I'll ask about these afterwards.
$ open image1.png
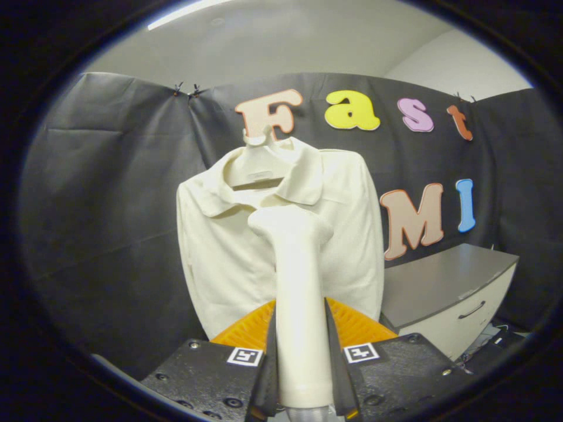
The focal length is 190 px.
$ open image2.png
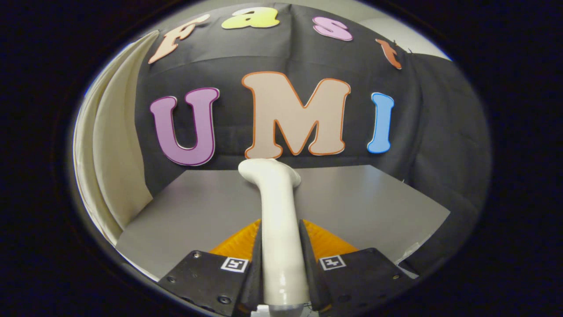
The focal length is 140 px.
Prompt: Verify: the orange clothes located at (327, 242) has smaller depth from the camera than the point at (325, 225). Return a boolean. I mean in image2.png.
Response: true

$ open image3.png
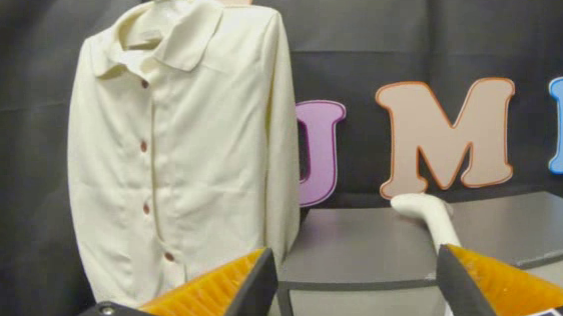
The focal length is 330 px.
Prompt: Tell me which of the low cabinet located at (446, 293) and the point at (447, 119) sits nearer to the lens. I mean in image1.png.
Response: The low cabinet located at (446, 293) is closer to the camera.

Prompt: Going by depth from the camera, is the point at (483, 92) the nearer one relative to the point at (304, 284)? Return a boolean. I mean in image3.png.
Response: false

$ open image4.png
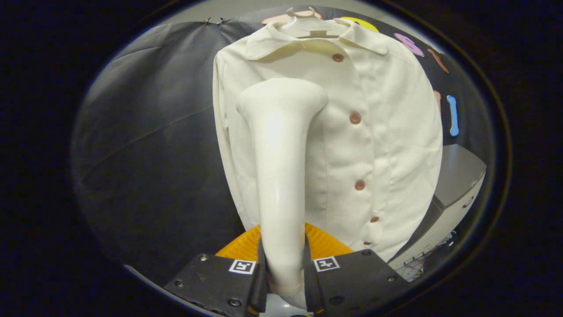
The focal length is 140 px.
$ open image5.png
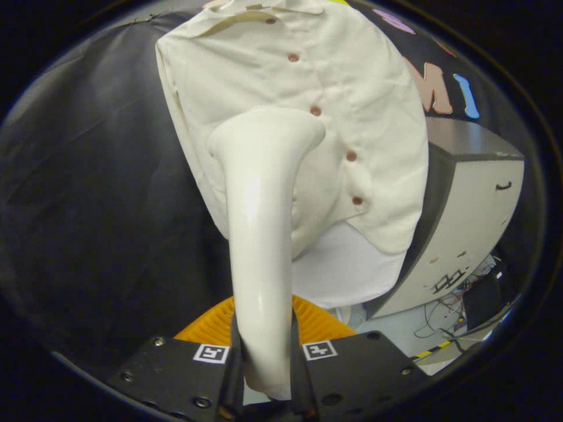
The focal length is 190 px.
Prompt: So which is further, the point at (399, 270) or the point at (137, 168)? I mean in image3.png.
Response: The point at (137, 168) is the more distant one.

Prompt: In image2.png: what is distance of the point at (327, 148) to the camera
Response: Maybe 48.3cm.

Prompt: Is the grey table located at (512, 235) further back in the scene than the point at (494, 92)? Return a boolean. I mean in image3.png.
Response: false

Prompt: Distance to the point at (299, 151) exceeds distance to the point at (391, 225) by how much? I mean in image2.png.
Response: About 32.9cm.

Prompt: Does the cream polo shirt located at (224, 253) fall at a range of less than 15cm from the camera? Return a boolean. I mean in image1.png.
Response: false

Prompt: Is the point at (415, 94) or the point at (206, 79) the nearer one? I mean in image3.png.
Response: Looks like the point at (206, 79).

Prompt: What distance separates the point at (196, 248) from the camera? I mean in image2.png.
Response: I'd say 11.3cm.

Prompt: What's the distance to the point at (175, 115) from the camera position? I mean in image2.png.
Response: Maybe 34.9cm.

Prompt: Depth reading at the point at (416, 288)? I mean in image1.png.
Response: Its depth is about 36.5cm.

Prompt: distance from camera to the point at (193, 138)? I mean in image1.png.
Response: I'd estimate 66.2cm.

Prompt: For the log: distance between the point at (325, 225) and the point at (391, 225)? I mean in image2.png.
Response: 10.2cm

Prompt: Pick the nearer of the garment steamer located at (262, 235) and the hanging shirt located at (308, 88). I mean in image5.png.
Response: Looks like the garment steamer.

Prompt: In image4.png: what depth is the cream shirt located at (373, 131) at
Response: Estimated at 16.0cm.

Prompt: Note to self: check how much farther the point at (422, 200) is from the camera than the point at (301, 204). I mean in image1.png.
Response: 30.8cm farther.

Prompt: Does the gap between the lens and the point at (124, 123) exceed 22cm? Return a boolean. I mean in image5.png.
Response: true

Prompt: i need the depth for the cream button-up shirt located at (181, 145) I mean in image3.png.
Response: Somewhere near 43.4cm.

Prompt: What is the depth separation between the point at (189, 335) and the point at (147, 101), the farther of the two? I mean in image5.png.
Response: Roughly 24.2cm.

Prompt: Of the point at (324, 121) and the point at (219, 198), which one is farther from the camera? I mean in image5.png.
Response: The point at (219, 198) is farther.

